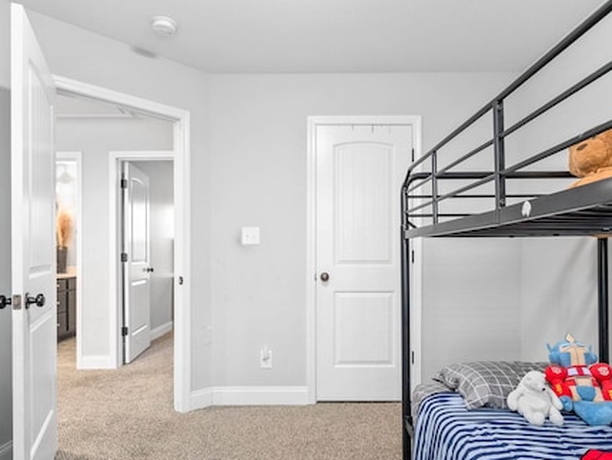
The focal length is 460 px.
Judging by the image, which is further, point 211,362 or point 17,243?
point 211,362

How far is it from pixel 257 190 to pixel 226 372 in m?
1.31

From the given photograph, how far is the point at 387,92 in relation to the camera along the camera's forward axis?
3.32 meters

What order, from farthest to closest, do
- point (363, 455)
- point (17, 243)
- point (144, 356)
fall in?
point (144, 356)
point (363, 455)
point (17, 243)

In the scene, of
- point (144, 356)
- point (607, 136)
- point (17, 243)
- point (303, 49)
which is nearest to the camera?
point (607, 136)

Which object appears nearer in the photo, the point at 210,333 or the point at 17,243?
the point at 17,243

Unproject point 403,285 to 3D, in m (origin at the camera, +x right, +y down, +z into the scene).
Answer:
(0.48, 0.27, 2.25)

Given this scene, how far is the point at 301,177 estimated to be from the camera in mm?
3315

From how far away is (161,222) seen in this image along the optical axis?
585 centimetres

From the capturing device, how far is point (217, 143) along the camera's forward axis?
332cm

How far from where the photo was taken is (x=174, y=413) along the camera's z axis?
3.02m

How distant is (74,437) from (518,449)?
2.42 metres

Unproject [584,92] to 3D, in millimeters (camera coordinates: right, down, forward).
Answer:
(1509, -744, 2499)

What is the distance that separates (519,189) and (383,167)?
980mm

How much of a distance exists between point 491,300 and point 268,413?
174 cm

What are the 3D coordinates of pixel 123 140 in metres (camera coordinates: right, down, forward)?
(-1.68, -0.82, 4.29)

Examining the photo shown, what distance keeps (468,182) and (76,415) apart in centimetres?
311

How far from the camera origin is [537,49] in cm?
291

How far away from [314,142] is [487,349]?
1916 mm

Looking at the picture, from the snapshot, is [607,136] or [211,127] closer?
[607,136]

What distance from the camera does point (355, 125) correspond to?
331 centimetres

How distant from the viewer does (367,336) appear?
327 cm

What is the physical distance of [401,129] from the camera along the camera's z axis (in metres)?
3.31
